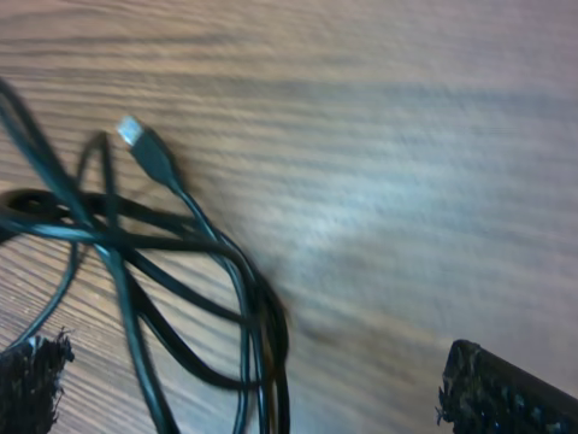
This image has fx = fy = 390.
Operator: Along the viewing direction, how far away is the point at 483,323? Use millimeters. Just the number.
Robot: 177
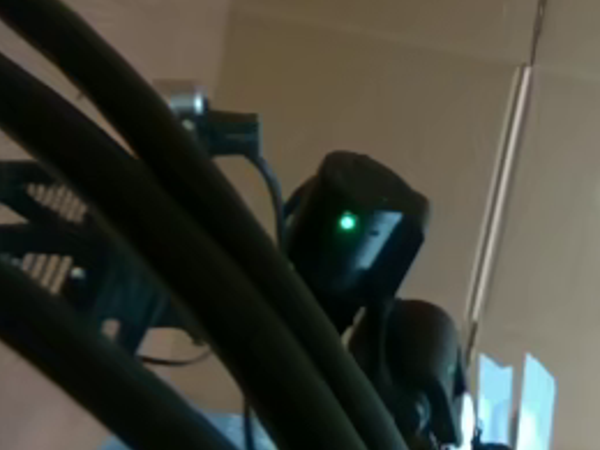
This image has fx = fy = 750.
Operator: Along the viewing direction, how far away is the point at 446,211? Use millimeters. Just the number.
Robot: 1072
